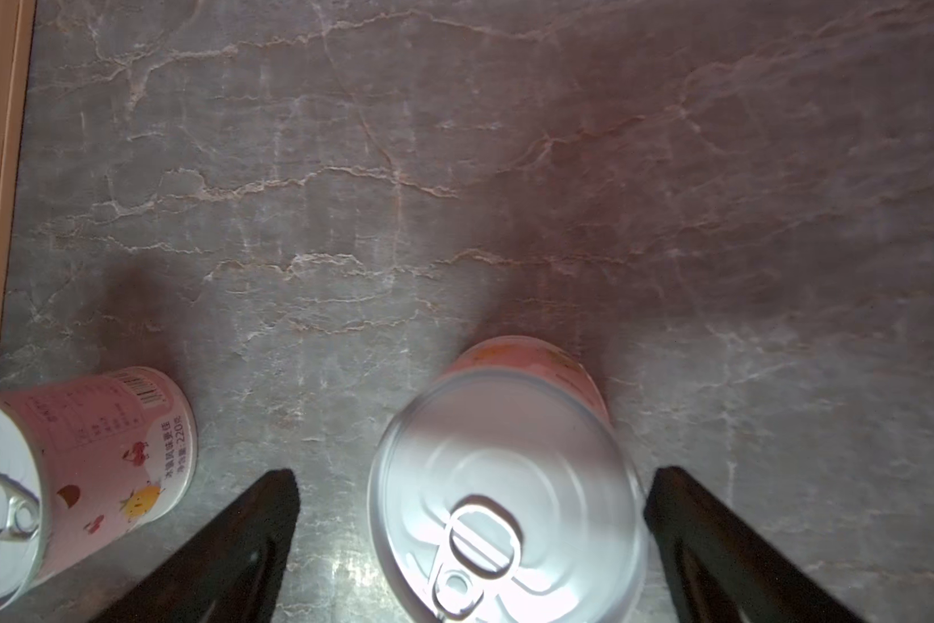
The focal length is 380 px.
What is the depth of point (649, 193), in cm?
15.5
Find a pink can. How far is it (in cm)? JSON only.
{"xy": [66, 462], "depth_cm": 14.3}
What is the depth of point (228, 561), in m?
0.073
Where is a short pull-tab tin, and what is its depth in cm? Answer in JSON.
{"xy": [460, 581], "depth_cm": 10.6}
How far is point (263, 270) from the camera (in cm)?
19.3
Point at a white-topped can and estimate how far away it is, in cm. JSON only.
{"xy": [509, 534], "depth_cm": 10.3}
